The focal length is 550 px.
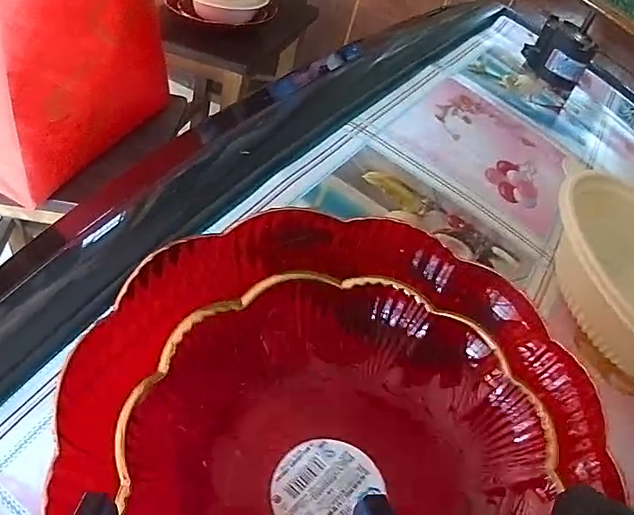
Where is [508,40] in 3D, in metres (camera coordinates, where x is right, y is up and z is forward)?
(0.212, 0.244, 0.548)

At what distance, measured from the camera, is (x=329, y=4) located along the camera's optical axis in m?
1.38

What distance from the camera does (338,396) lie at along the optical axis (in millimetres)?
205

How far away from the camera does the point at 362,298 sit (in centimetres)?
21.0

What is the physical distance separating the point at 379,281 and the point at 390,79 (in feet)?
0.78

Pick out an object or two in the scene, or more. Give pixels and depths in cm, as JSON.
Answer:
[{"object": "red bag", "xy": [57, 52], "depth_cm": 45.9}, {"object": "larger red scalloped plate", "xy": [106, 364], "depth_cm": 15.4}]

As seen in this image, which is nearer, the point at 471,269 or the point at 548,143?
the point at 471,269

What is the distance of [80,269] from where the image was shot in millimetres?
222

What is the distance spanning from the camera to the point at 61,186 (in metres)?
0.58

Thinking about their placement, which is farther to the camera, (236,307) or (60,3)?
(60,3)

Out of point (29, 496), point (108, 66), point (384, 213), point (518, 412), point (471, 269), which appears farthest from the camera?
point (108, 66)

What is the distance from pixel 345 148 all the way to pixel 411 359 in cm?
15.6

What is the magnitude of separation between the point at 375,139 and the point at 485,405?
0.19 meters

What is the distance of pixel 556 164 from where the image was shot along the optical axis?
0.39 metres

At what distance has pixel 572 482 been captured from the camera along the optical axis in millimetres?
178

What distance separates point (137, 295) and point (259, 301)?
0.04 m

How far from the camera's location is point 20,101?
0.47 metres

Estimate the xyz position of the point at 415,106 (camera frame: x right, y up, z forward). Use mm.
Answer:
(72, 110, 384)
